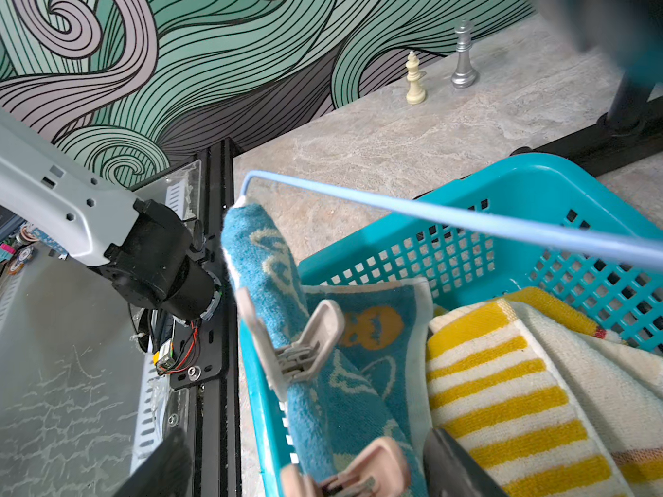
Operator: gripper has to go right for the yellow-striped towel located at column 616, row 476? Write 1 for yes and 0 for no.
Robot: 1
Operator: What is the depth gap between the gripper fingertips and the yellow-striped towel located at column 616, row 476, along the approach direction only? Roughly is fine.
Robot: 3 centimetres
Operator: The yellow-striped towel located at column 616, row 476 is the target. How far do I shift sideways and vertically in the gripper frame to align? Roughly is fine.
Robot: right by 15 centimetres / down by 7 centimetres
